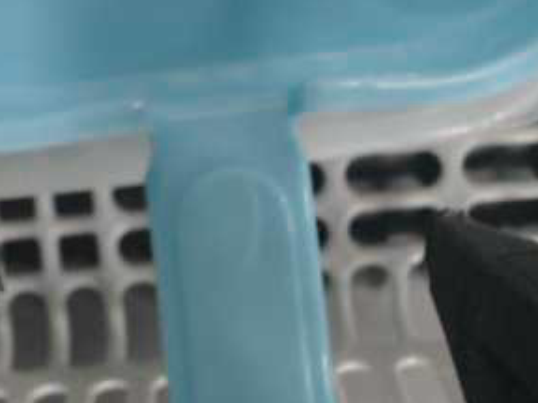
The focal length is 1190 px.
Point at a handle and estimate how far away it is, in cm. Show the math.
Location: (241, 372)
Endpoints: (167, 354), (327, 336)
Size in the image = √((327 − 167)² + (354 − 336)²) = 161 px
Physical size ≈ 2.4 cm
Distance from the camera = focal length × physical size ÷ size in the image = 1190 × 2.4 ÷ 161 = 17.7 cm
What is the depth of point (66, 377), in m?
0.271
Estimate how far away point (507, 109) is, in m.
0.277
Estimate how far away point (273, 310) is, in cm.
17.4
